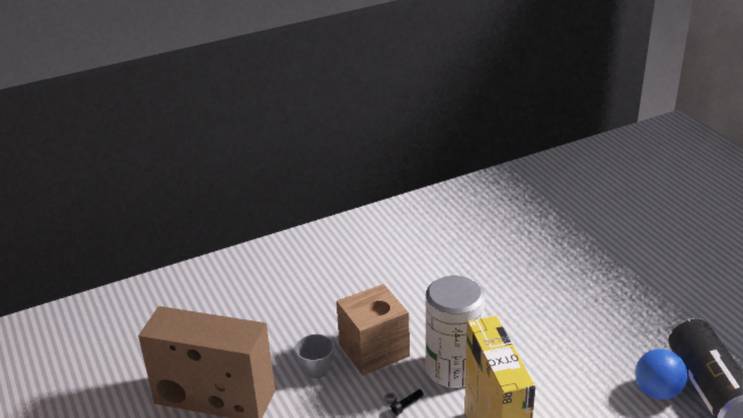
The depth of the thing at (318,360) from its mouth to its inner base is 34 millimeters.
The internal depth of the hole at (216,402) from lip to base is 11 millimeters.
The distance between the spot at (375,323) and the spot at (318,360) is 79 millimeters.
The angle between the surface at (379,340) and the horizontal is 90°.
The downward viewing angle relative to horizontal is 35°.
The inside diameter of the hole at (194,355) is 17 millimeters.
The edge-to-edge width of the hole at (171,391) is 37 millimeters.
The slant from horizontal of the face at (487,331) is 0°.
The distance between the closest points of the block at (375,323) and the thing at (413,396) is 61 millimeters.
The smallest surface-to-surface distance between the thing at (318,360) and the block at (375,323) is 20 millimeters.
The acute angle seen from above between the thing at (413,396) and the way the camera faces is 53°.
